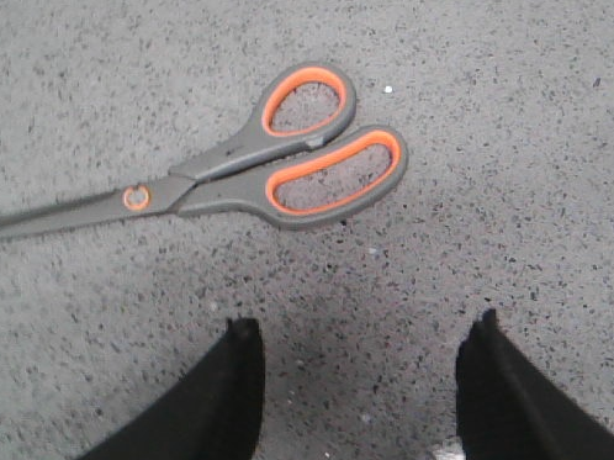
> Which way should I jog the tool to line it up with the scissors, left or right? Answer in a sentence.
Aligning the TCP with the scissors requires a shift to the left.
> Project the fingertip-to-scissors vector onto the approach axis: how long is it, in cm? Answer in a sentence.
The approach-axis offset between the TCP and the scissors is 15.6 centimeters.
